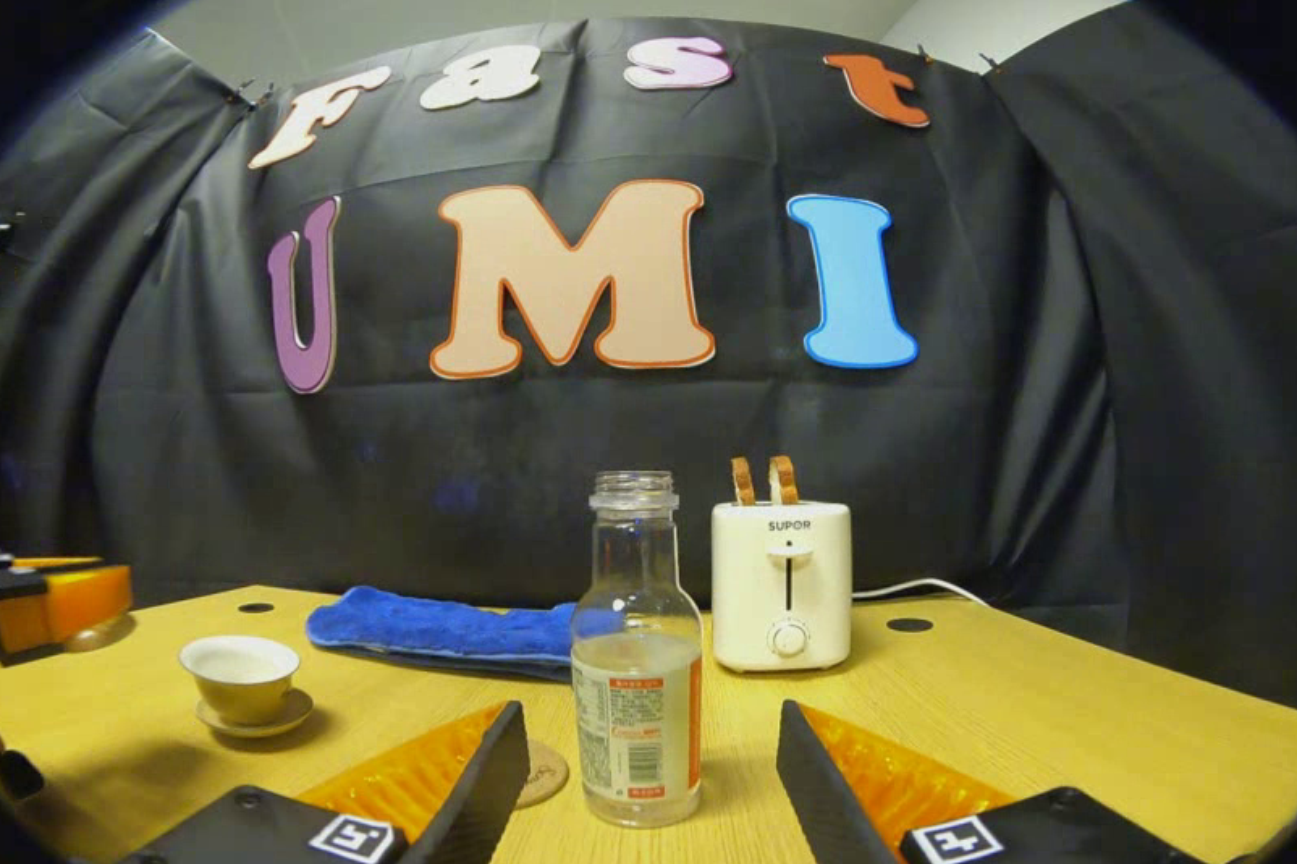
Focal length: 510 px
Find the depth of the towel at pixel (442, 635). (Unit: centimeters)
44.1 centimeters or so.

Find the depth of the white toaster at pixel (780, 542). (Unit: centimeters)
43.0 centimeters or so.

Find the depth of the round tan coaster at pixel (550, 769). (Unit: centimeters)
27.3 centimeters or so.

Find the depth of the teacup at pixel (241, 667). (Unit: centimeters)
25.0 centimeters or so.

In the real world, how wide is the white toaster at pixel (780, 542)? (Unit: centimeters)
About 12.5 centimeters.

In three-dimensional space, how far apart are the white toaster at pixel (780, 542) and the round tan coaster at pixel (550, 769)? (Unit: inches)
Best guess: 10.8 inches.

